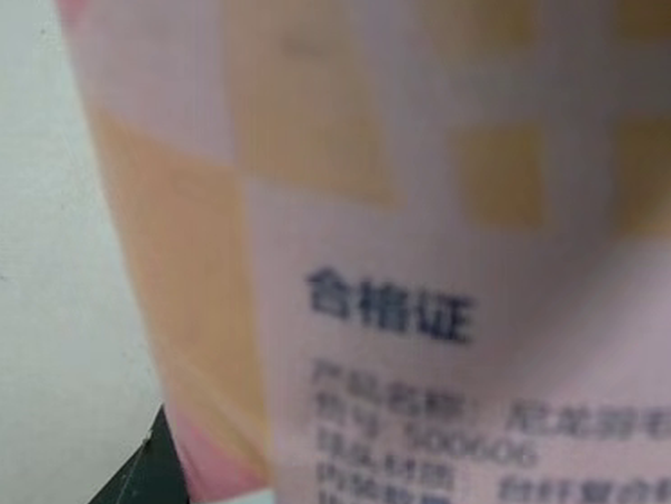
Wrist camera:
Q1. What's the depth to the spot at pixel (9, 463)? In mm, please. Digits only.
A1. 121

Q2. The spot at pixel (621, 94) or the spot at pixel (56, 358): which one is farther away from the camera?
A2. spot at pixel (56, 358)

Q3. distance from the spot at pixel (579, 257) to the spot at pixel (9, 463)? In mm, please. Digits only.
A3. 111

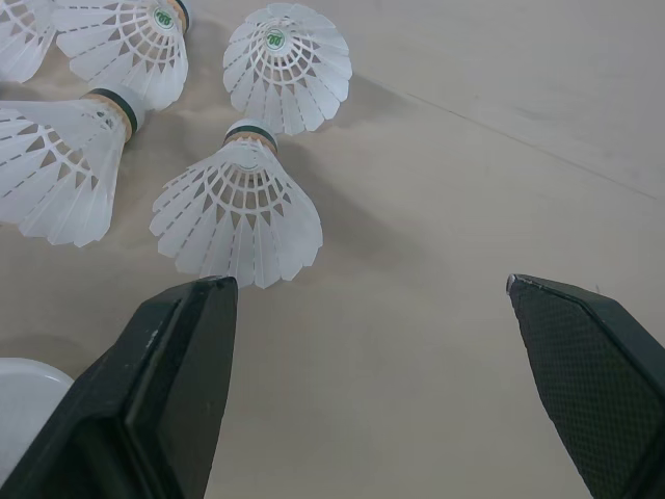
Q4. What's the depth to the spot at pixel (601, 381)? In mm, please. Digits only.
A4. 67

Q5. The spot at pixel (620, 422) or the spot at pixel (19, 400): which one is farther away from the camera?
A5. spot at pixel (19, 400)

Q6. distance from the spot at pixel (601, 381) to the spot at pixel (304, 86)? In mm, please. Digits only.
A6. 193

